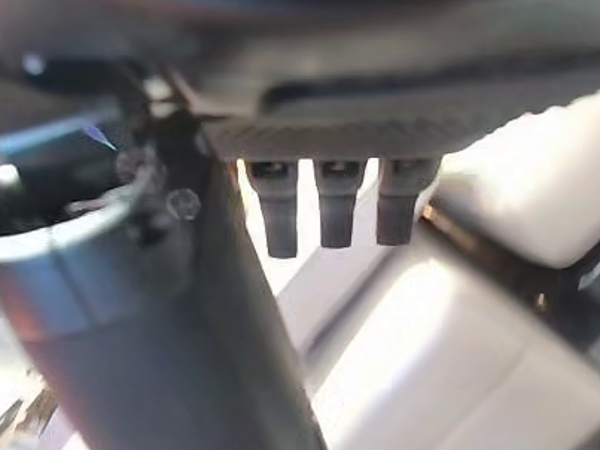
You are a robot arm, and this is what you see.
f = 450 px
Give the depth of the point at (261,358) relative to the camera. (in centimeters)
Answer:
7.0cm
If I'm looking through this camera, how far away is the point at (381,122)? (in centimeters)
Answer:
6.4cm
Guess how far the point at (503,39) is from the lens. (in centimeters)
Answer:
5.0cm
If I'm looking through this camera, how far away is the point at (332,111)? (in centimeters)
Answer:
5.8cm
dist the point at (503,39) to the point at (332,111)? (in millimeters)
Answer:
20mm
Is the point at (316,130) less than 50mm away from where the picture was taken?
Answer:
no
